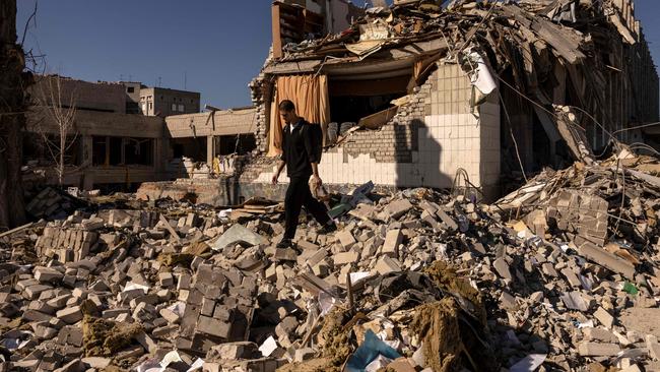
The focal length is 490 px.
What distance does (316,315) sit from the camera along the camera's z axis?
4.29 m

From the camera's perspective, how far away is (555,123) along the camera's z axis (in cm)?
1054

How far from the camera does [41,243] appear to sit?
255 inches

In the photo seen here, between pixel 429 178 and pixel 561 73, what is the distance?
4.43 m

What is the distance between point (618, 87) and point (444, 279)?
14.1 meters

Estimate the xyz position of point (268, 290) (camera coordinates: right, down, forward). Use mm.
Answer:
(-607, 1028, 4848)

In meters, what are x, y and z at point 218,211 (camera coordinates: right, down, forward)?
(-1.73, 0.40, 7.64)

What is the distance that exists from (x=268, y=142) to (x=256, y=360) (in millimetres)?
9373

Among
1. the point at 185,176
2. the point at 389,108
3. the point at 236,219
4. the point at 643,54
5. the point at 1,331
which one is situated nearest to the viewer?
the point at 1,331

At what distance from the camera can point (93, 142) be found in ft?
79.9

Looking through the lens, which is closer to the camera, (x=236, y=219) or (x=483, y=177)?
(x=236, y=219)

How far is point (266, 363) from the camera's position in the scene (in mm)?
3664

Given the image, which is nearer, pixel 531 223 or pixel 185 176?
pixel 531 223

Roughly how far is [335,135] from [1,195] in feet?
21.9

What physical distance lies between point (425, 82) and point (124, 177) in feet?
63.5

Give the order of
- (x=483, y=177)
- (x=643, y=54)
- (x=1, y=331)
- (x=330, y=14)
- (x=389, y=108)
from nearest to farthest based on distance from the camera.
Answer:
(x=1, y=331) → (x=483, y=177) → (x=389, y=108) → (x=330, y=14) → (x=643, y=54)

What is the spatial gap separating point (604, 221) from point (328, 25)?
1032cm

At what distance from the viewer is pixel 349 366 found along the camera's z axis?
11.0ft

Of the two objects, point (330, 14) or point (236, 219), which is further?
point (330, 14)

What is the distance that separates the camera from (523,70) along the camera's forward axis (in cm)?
1038

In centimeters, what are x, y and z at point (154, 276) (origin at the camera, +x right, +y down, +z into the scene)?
(-191, 99, 534)

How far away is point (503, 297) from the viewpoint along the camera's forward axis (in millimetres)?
4656

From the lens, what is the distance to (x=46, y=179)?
9133 millimetres
